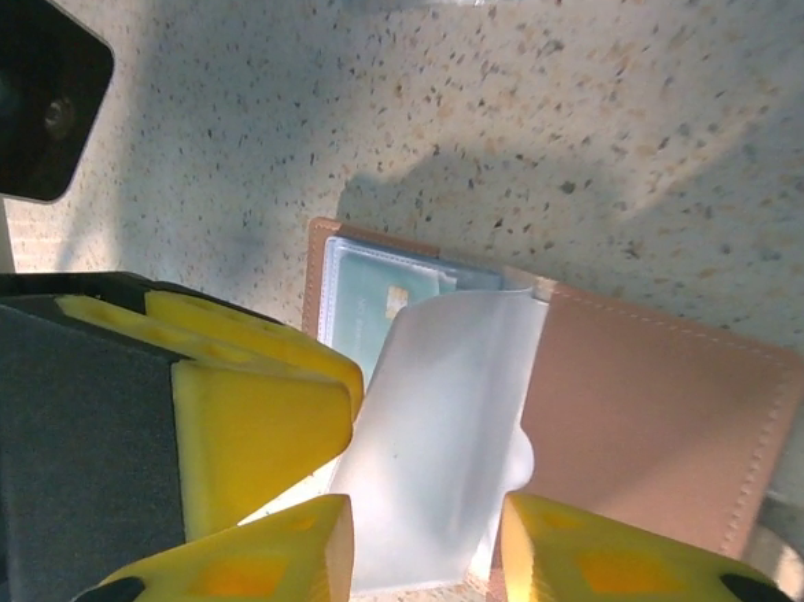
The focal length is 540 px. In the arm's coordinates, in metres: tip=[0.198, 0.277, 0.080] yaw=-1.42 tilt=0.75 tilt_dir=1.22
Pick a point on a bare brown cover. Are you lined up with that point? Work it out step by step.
Bare brown cover: pixel (651, 414)
Spot straight below the gripper: (579, 427)
Error right in the image ~ 0.018 m
Error up in the image ~ 0.006 m
Image right, in the arm's axes = (cos(yaw), sin(yaw)) = (cos(-1.42), sin(-1.42)) = (0.150, -0.989)
Image up, in the arm's axes = (-sin(yaw), cos(yaw)) = (0.989, 0.150)
Move = error right * image right + error up * image up = 0.018 * (0.150, -0.989) + 0.006 * (0.989, 0.150) = (0.009, -0.017) m
New position = tip + move = (0.198, 0.277) + (0.009, -0.017) = (0.207, 0.260) m
Distance to move = sqrt(0.009**2 + (-0.017)**2) = 0.019 m
Lined up (within 0.02 m)? 0.019 < 0.02, so yes
